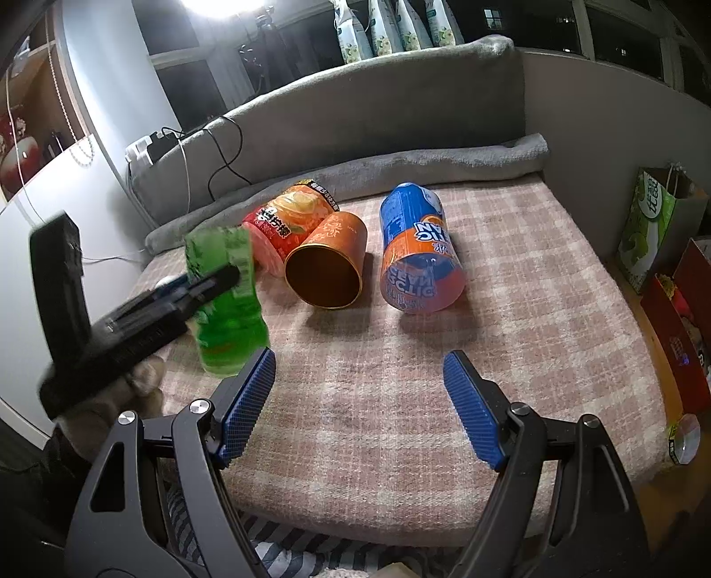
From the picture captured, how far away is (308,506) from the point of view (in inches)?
5.36

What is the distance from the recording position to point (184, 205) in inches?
20.27

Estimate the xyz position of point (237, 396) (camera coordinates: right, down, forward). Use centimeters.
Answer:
(-4.0, 3.9, 8.1)

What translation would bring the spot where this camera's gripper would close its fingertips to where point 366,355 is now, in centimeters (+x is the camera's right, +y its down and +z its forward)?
(0.6, 2.2, 8.3)

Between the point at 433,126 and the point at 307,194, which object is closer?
the point at 307,194

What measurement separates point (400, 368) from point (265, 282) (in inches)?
8.13

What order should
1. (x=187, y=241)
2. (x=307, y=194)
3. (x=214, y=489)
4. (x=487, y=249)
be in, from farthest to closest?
(x=307, y=194)
(x=487, y=249)
(x=187, y=241)
(x=214, y=489)

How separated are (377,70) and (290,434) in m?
0.435

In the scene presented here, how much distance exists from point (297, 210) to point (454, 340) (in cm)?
20.2

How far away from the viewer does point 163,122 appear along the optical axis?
587 millimetres

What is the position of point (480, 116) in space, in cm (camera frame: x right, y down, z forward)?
(18.2, -24.3, 32.2)

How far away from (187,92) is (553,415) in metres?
1.297

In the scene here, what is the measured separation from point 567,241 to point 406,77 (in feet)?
0.973

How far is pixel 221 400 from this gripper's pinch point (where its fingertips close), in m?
0.070

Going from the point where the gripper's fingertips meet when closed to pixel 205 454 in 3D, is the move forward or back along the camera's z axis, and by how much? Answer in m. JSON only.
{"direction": "back", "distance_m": 0.077}

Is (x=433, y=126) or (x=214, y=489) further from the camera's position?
(x=433, y=126)

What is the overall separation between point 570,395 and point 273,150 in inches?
19.66

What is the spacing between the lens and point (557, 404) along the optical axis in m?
0.133

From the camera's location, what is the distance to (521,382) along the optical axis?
155 millimetres

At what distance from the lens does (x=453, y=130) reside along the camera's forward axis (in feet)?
1.142

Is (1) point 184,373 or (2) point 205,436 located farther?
(1) point 184,373

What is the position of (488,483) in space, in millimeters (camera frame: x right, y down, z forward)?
(79, 121, 117)

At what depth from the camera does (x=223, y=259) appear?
183mm

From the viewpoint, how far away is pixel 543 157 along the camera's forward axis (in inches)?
10.94

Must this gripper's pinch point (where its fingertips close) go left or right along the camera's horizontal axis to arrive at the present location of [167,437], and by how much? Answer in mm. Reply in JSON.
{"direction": "left", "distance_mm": 59}

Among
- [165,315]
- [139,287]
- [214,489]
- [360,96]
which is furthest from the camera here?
[139,287]

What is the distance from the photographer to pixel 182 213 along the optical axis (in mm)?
534
